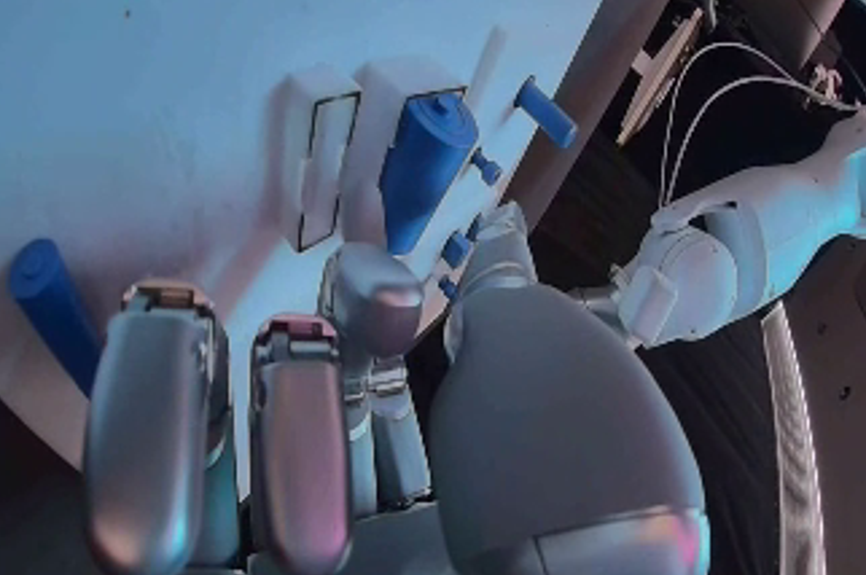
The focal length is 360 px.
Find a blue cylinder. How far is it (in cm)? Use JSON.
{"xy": [434, 135], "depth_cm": 12.5}
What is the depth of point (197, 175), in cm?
9.1
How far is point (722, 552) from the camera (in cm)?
97.8
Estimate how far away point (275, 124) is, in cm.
10.5
